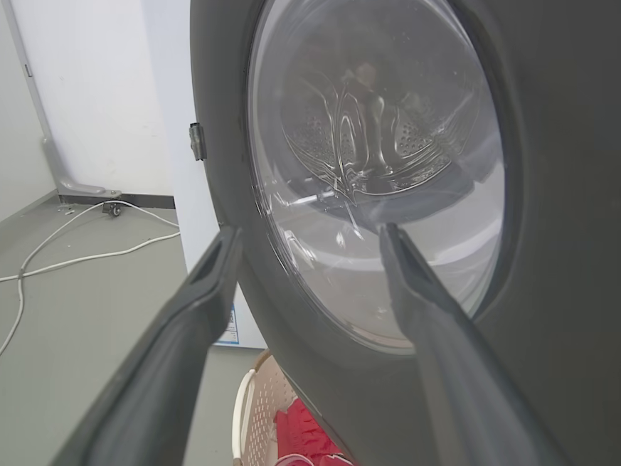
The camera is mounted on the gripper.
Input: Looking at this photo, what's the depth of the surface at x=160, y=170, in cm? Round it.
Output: Estimated at 115 cm.
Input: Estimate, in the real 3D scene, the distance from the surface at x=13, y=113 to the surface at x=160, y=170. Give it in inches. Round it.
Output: Roughly 17 in.
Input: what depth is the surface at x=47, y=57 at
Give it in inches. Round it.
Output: I'd estimate 39 in.
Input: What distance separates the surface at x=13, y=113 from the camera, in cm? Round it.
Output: The depth is 99 cm.
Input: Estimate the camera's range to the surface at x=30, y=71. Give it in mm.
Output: Estimated at 1011 mm.
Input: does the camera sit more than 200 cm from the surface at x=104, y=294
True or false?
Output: false
